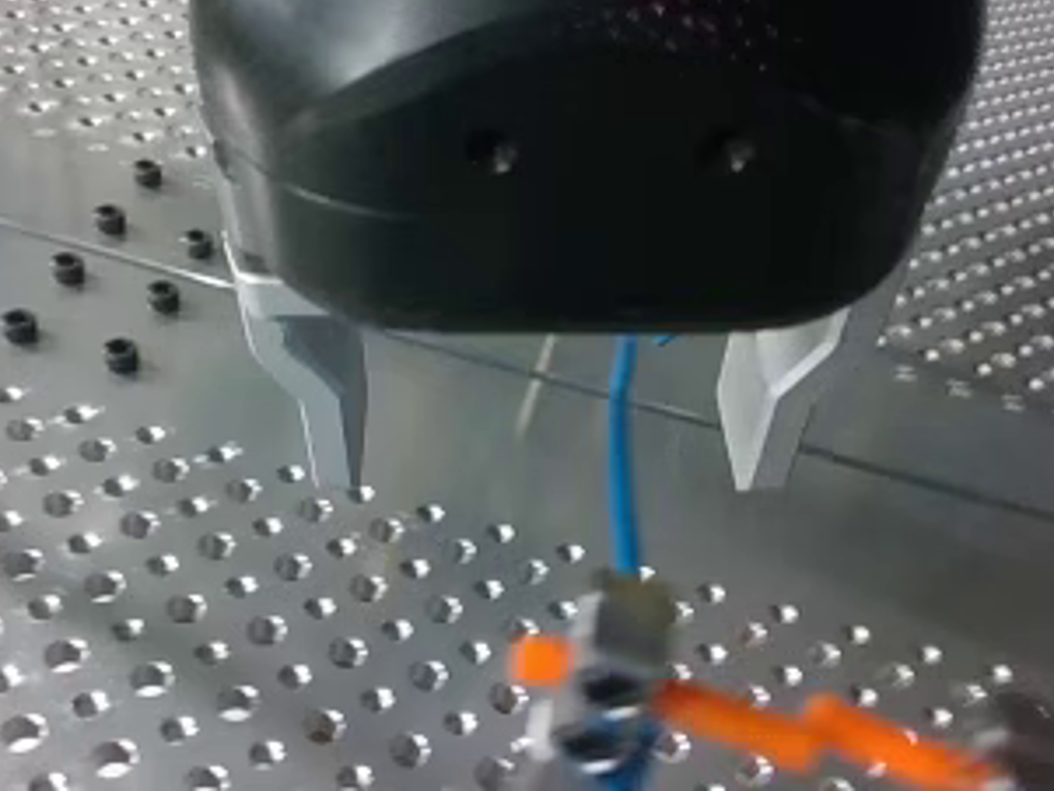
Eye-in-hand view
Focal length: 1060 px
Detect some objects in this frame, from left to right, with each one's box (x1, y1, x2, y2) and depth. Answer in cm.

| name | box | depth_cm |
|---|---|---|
| black screw | [0, 308, 39, 346] | 30.5 |
| black screw | [53, 252, 88, 287] | 32.9 |
| black screw | [95, 203, 126, 238] | 35.0 |
| black screw | [105, 336, 140, 374] | 30.7 |
| black screw | [147, 280, 182, 315] | 32.9 |
| blue cable | [609, 336, 641, 574] | 30.3 |

